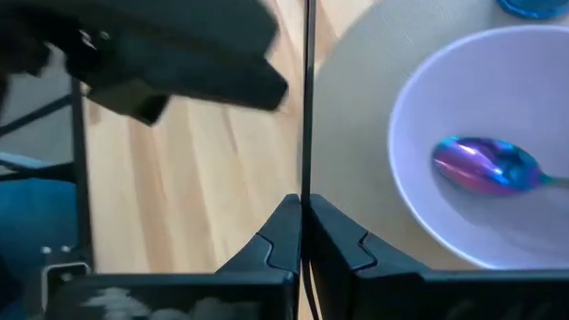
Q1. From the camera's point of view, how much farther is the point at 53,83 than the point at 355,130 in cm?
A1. roughly 13.6 cm

